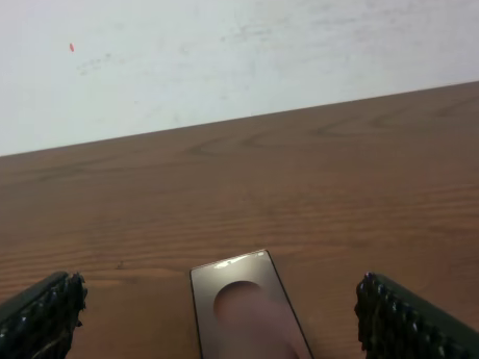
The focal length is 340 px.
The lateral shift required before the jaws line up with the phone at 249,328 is 22 mm right.
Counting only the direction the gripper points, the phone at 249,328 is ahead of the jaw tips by 104 mm.
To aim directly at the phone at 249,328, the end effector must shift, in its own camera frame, down.
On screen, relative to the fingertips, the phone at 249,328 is lower.
